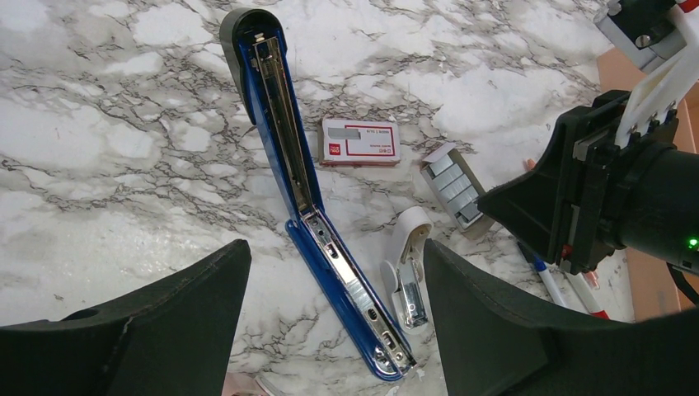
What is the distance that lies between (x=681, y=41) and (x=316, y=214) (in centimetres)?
21.7

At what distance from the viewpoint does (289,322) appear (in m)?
0.272

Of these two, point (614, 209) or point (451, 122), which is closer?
point (614, 209)

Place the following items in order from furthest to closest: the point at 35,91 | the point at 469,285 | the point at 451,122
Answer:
1. the point at 451,122
2. the point at 35,91
3. the point at 469,285

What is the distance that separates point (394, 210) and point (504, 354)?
0.244 meters

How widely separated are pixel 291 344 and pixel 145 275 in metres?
0.116

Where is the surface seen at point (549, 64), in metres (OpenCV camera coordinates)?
(0.226, -0.158, 0.408)

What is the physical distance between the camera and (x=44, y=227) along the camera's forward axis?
0.238m

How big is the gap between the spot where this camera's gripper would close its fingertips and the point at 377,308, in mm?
133

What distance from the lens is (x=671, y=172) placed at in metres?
0.173

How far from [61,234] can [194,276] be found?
0.207m

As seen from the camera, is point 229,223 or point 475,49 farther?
point 475,49

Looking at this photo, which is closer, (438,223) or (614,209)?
(614,209)

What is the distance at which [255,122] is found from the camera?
217mm

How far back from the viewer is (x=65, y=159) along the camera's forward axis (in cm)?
24.9

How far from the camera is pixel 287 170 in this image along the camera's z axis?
0.231 metres

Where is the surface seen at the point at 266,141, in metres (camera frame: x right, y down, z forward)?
(-0.052, -0.037, 0.217)

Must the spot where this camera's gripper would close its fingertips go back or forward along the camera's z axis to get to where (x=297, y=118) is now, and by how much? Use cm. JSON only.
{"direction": "forward", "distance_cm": 6.4}

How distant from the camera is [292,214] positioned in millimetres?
258

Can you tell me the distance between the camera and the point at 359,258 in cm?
29.8

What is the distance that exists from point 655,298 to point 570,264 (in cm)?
22.9

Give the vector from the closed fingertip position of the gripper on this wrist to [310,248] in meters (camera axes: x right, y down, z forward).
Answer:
(-0.026, 0.017, 0.127)

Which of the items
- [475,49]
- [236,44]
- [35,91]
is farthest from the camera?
[475,49]

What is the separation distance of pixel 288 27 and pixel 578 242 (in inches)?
11.21

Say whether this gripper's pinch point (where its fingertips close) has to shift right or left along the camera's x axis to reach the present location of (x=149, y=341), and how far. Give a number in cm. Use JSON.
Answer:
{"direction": "left", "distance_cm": 3.5}

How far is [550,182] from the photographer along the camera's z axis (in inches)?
8.75

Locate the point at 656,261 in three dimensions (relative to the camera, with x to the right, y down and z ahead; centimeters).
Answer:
(30.5, 5.9, 35.5)
